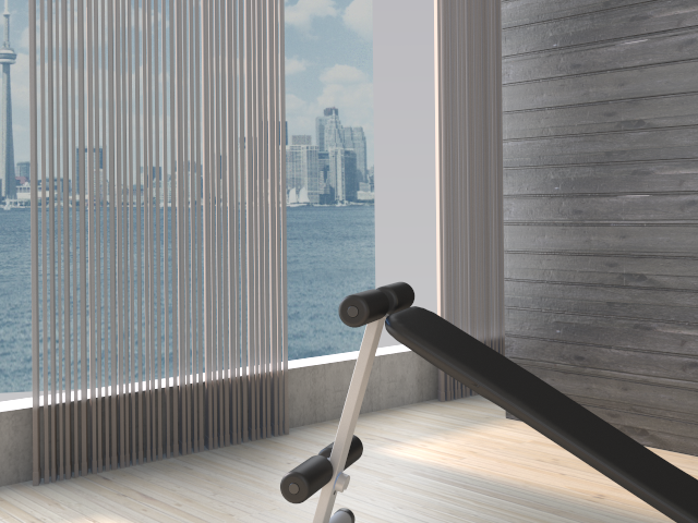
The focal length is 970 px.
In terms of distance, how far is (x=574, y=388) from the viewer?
4.11m

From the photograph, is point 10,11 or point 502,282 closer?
point 502,282

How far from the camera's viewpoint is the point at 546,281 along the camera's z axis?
4.20 meters

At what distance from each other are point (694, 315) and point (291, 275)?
30.2m

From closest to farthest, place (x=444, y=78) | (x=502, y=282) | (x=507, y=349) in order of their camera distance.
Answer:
(x=507, y=349) < (x=444, y=78) < (x=502, y=282)

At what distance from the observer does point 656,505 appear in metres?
2.23

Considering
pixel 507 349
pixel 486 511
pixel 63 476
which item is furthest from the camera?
pixel 507 349

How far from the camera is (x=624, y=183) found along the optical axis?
3857mm

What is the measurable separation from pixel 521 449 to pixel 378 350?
3.70 ft

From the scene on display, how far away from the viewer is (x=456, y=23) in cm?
478

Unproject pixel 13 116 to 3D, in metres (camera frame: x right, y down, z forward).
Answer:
(-10.88, -4.75, 31.79)

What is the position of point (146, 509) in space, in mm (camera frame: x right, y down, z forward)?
(-648, 795, 3203)

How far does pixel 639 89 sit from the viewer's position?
378 cm

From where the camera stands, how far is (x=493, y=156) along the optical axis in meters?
4.99

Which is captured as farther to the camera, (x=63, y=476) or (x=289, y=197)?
(x=289, y=197)

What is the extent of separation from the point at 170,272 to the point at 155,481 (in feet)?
98.0

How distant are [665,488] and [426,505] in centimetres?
104

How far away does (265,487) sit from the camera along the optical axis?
3.41 meters

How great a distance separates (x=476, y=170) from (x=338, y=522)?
250 centimetres

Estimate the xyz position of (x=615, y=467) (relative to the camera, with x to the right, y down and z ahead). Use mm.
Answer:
(624, 482, 2263)

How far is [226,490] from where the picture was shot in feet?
11.1

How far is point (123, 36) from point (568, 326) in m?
2.16

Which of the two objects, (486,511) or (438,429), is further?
(438,429)
